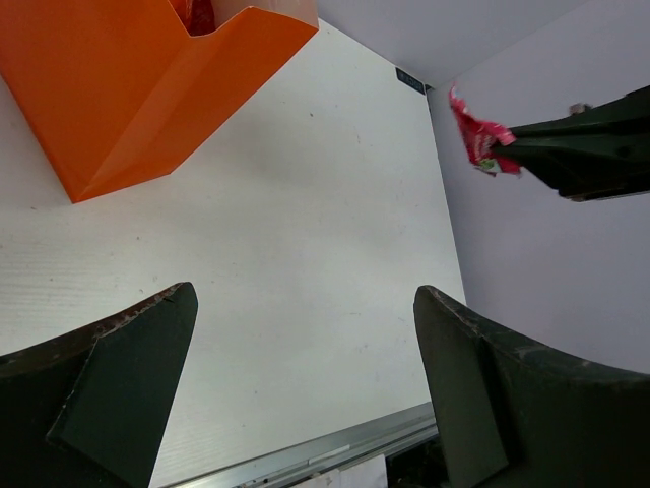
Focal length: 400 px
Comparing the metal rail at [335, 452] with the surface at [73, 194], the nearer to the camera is the surface at [73, 194].
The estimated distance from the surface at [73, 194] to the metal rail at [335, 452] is 43.8cm.
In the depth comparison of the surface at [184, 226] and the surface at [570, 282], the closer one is the surface at [184, 226].
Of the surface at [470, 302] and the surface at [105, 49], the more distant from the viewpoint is the surface at [470, 302].
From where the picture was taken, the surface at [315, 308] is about 56.0cm away.
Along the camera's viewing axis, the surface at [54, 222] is 37.1cm out.
